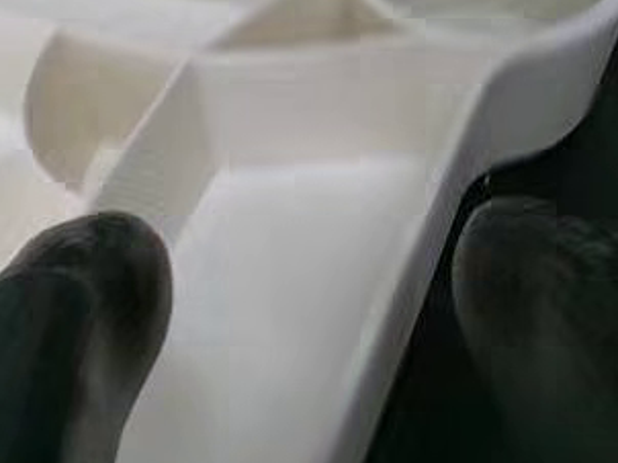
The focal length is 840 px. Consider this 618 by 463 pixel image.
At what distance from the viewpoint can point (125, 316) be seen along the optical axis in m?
0.083

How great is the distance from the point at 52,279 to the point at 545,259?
0.155 ft

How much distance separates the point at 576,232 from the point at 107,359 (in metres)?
0.047

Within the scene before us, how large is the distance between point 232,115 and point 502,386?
0.095 meters

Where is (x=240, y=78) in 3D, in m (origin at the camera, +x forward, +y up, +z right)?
(0.167, 0.031, -0.014)

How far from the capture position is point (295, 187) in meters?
0.167

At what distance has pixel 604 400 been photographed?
71mm

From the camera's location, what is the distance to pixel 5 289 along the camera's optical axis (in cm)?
7.2

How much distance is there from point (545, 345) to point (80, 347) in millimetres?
43

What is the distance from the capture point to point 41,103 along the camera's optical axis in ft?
0.589

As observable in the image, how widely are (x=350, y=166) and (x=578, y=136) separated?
52 millimetres

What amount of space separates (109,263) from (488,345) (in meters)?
0.042

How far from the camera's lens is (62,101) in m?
0.182

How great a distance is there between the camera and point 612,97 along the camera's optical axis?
0.189 metres

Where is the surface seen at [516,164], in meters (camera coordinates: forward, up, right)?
(0.179, 0.014, 0.043)

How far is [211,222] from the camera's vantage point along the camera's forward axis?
6.44 inches

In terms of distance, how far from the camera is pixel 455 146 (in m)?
0.153

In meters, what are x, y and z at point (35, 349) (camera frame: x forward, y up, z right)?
(0.066, -0.009, -0.022)
